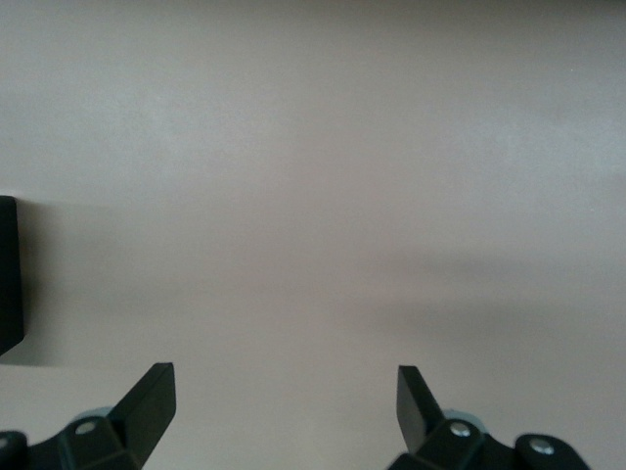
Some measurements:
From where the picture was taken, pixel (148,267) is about 543 millimeters away.
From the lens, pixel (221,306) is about 550 millimeters away.
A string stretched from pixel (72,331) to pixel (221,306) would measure 229 millimeters.
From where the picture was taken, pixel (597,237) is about 526 millimeters away.
